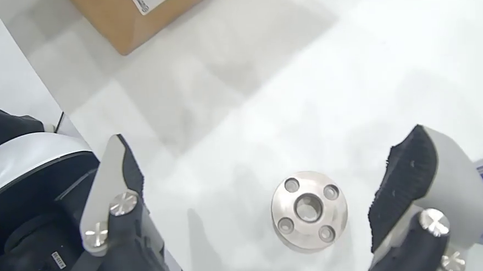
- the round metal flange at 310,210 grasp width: 0.06m.
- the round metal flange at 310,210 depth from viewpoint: 0.21m.
